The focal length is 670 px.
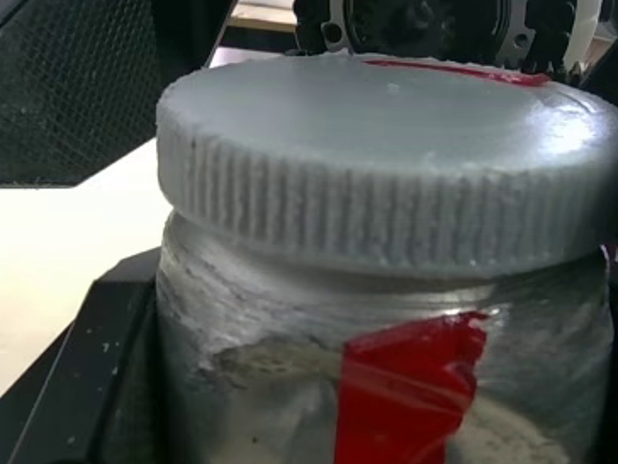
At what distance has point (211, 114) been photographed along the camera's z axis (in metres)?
0.064

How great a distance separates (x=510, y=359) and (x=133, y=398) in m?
0.037

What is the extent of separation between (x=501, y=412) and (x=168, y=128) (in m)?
0.041

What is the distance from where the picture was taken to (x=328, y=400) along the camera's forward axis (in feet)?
0.203

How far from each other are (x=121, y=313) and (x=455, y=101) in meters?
0.043

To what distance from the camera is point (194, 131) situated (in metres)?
0.061

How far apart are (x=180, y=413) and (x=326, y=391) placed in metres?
0.019

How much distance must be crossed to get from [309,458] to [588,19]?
3.78 inches

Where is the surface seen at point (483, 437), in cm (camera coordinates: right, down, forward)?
(1.6, 1.9, 6.3)

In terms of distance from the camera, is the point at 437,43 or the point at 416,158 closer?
the point at 416,158

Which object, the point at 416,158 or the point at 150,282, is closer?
the point at 416,158

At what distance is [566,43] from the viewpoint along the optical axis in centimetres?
12.0

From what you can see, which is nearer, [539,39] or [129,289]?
[129,289]

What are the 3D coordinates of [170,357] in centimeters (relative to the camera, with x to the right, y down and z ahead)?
(-1.5, 1.3, 7.2)

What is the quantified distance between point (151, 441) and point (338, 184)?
38 millimetres

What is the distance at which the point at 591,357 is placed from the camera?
67 millimetres

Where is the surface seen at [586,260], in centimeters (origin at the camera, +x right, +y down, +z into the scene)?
(2.7, 0.3, 6.5)

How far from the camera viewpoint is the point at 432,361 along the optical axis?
0.059 meters

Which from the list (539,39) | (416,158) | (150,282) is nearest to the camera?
(416,158)

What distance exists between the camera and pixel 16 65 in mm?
76

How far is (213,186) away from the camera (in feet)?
0.198

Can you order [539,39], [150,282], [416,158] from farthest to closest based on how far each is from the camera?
[539,39]
[150,282]
[416,158]

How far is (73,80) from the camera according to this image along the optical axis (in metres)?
0.086
